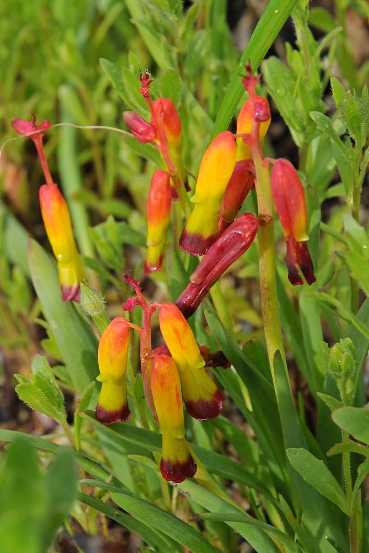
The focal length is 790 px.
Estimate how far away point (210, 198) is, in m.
0.160
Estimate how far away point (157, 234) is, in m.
0.177
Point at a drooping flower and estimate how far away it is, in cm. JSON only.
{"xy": [56, 216], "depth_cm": 19.4}
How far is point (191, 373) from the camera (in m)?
0.164
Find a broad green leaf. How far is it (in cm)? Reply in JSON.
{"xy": [63, 320], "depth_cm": 20.7}
